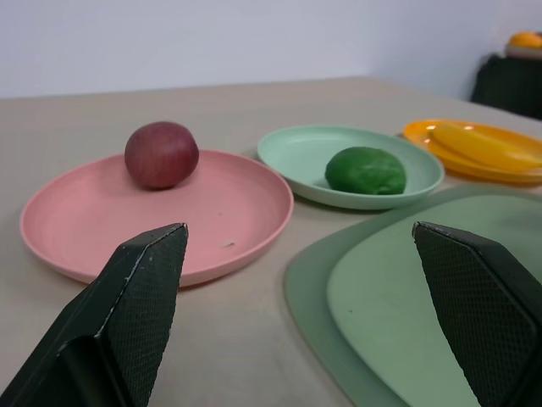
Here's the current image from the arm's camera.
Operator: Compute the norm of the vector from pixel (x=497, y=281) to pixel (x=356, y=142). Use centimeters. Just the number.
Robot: 39.6
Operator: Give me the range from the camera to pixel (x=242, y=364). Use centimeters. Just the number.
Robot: 16.7
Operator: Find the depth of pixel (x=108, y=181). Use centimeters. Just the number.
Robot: 32.1
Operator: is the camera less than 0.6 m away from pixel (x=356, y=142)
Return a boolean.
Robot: true
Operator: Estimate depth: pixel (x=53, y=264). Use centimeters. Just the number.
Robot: 18.8
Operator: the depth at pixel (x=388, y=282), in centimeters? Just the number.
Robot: 21.5
